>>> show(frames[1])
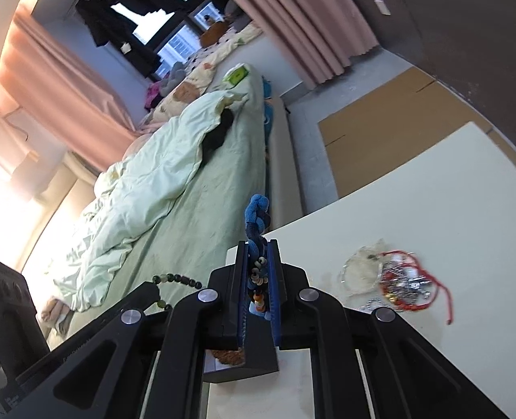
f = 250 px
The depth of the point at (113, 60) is 2.1 meters.
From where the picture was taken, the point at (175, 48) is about 2.2 meters away.
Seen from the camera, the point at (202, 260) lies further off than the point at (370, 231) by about 0.2 meters.
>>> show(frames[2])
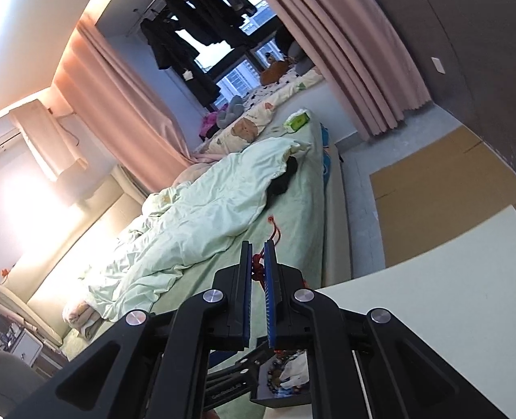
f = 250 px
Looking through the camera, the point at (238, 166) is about 1.3 meters away.
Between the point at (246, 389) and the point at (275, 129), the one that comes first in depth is the point at (246, 389).
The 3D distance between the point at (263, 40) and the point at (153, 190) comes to 2.0 meters.
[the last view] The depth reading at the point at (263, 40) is 2.2 meters.
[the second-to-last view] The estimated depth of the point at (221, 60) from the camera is 1.5 meters.
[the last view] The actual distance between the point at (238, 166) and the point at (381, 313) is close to 1.3 meters.
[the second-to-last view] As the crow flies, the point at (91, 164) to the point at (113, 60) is 1.2 meters.
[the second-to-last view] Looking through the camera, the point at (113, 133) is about 1.9 meters away.
